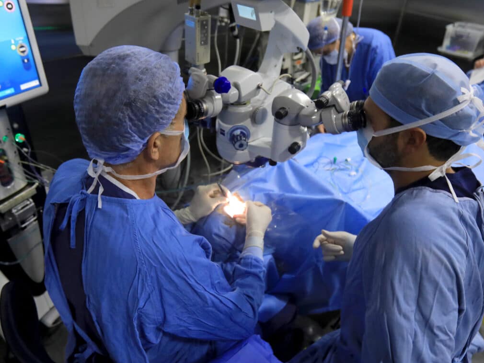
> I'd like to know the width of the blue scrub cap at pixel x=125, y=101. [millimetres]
237 mm
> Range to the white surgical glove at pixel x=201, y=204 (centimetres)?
128.3 cm
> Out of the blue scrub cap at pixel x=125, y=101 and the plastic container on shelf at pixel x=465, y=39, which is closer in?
the blue scrub cap
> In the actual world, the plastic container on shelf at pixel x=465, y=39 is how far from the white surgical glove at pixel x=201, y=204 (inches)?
90.3 in
